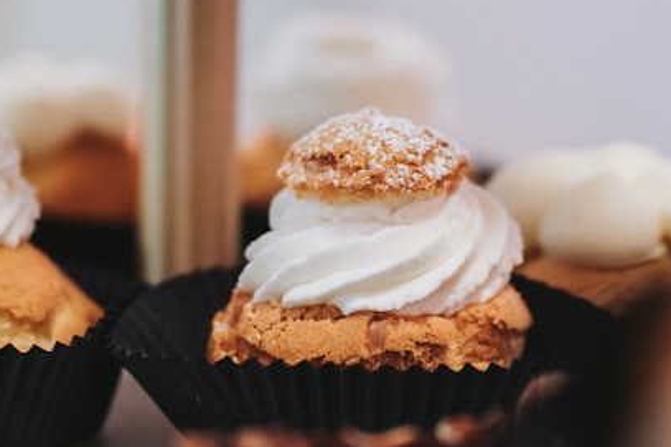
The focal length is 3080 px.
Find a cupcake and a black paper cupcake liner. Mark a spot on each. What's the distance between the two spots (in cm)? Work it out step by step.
Cupcake: pixel (363, 299), depth ≈ 51.3 cm
Black paper cupcake liner: pixel (333, 388), depth ≈ 51.6 cm
Offset across the image ≈ 1.6 cm
Depth offset = 51.6 − 51.3 = 0.3 cm
Straight-line distance = √(offset across the image² + depth offset²) = √(1.6² + 0.3²) = 1.6 cm
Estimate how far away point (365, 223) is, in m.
0.518
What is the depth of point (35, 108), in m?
0.693
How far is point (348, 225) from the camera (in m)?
0.519
